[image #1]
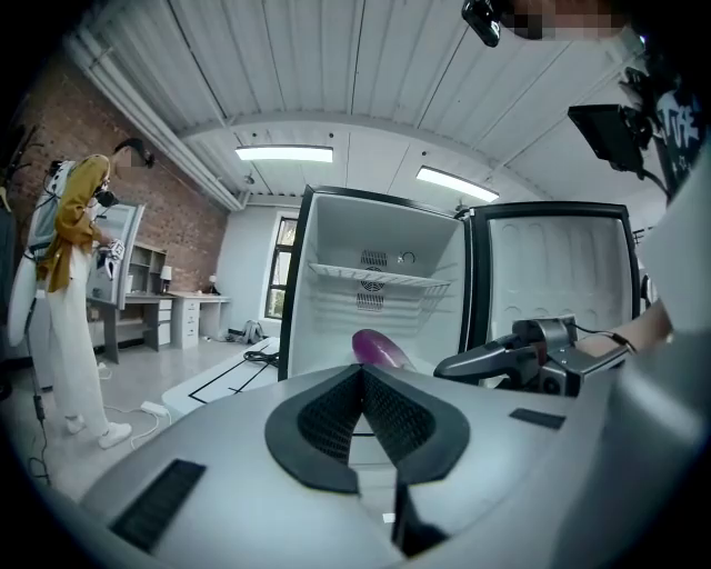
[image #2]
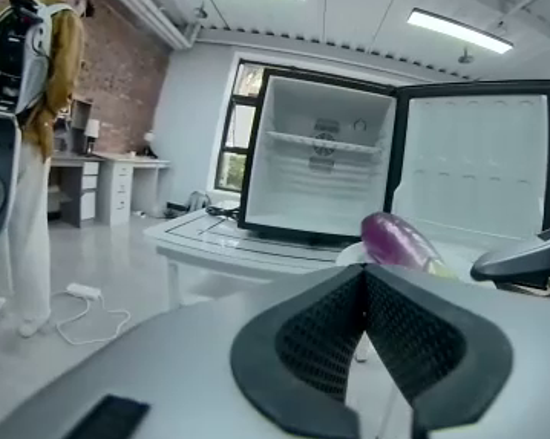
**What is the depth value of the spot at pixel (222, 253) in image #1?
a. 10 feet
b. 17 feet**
a.

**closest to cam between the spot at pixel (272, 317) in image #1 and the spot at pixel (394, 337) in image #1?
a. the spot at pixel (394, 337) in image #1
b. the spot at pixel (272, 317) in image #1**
a.

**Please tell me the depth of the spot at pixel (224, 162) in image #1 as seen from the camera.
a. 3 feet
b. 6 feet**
b.

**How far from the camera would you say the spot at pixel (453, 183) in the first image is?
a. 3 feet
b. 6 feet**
b.

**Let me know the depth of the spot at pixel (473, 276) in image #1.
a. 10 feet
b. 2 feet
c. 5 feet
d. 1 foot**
d.

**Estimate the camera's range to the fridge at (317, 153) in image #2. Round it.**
3 feet.

